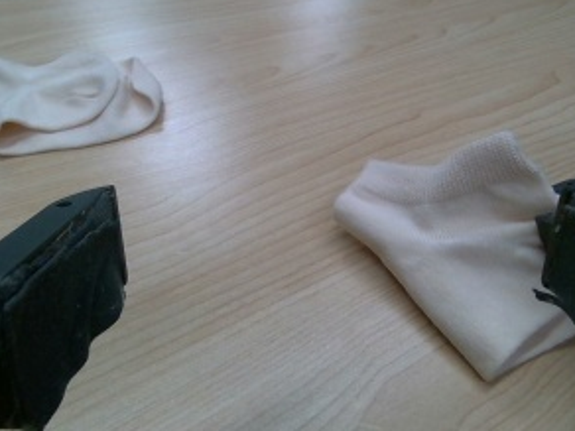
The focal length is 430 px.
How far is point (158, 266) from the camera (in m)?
0.174
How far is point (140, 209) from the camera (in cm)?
19.7
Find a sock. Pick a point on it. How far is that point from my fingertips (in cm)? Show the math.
Where the fingertips would meet: at (325, 223), depth ≈ 11.4 cm
Sock: at (442, 217), depth ≈ 16.7 cm
Forward = object depth − fingertip depth = 16.7 − 11.4 = 5.3 cm
Right of the fingertips ≈ 5.0 cm
Down from the fingertips ≈ 0.1 cm
Total distance = √(forward² + right² + down²) = √(5.3² + 5.0² + 0.1²) = 7.3 cm
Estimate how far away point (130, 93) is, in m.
0.256
